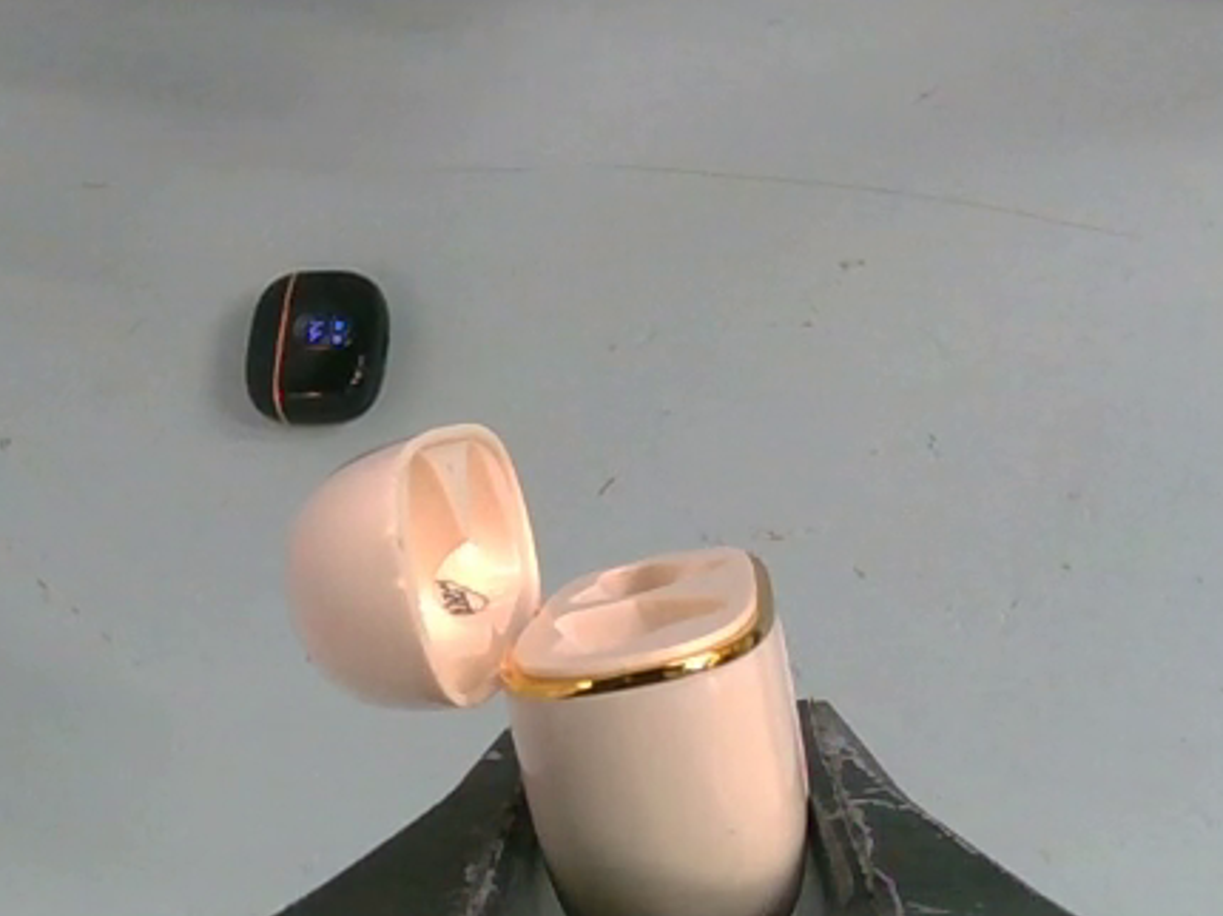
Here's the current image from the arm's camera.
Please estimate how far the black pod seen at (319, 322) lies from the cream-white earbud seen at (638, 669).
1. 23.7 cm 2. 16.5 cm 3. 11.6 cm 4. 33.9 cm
4
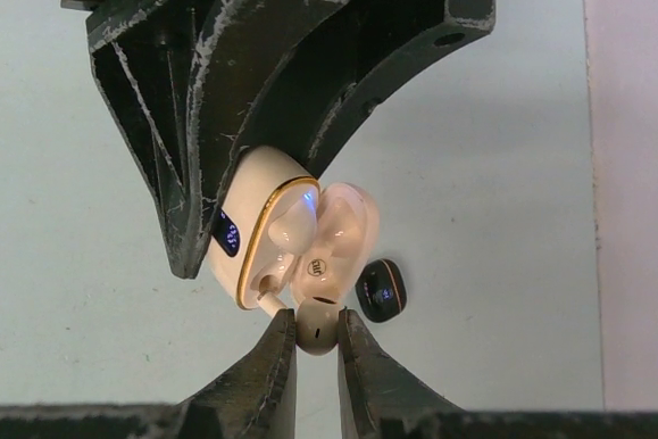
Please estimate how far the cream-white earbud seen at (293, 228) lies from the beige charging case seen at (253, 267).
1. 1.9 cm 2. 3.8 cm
1
